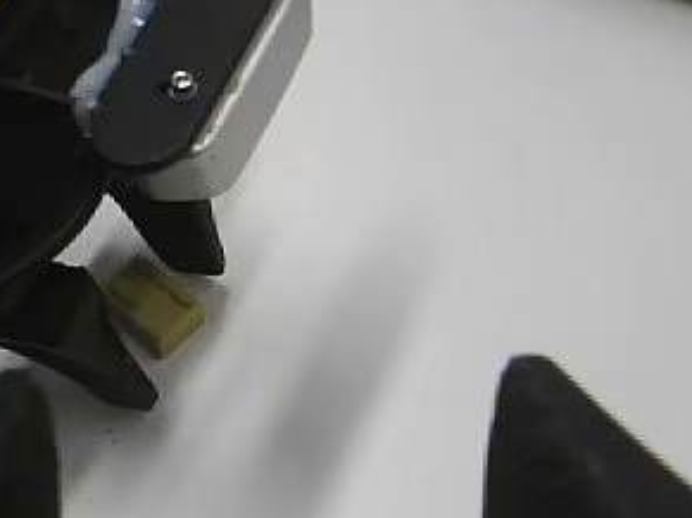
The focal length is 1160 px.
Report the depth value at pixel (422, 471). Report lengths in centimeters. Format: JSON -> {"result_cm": 36.2}
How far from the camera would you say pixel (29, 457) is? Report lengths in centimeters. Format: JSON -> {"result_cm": 10.6}
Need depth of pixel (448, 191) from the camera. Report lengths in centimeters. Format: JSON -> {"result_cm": 42.8}
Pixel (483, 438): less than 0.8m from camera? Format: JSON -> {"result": true}
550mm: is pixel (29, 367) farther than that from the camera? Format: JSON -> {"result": false}
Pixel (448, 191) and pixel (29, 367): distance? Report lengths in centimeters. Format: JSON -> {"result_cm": 16.1}
